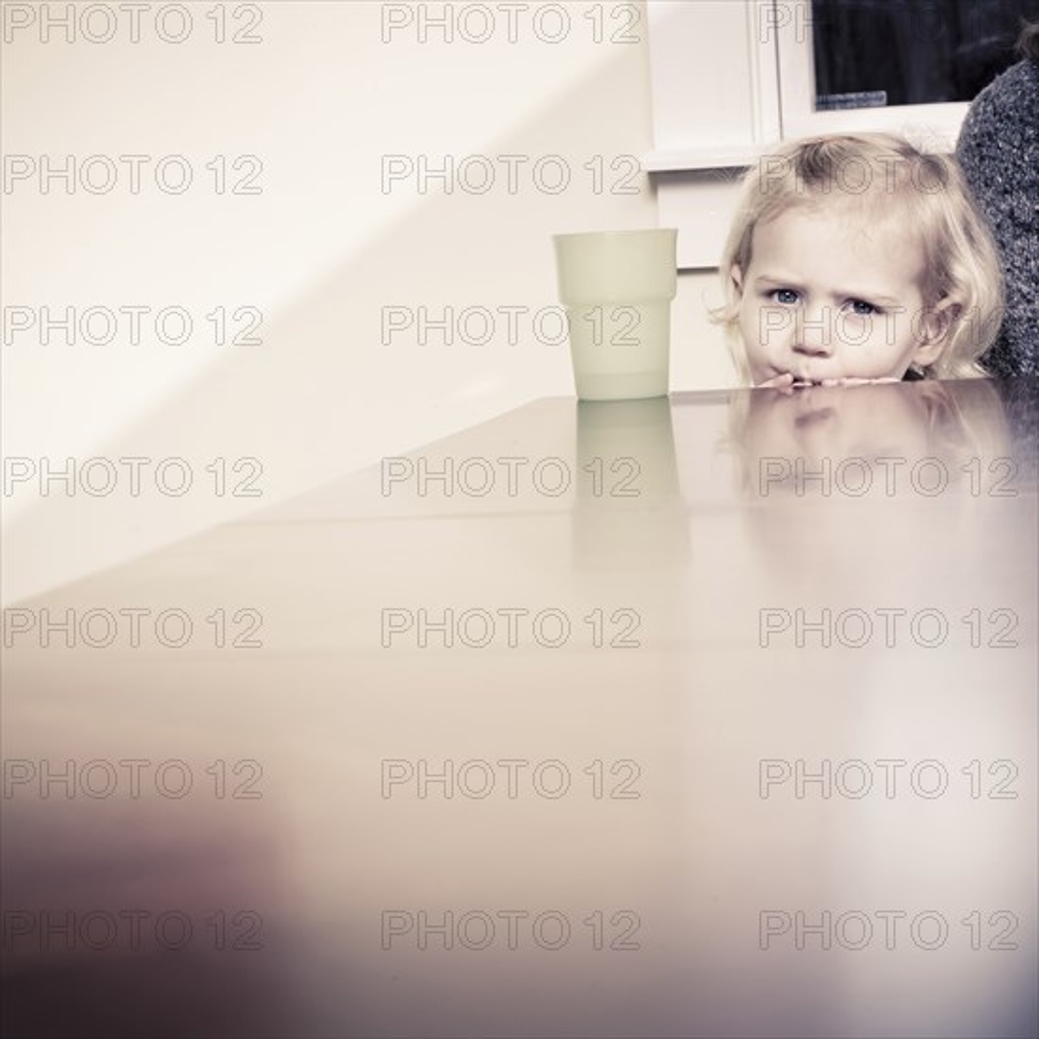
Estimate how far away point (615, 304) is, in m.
2.550
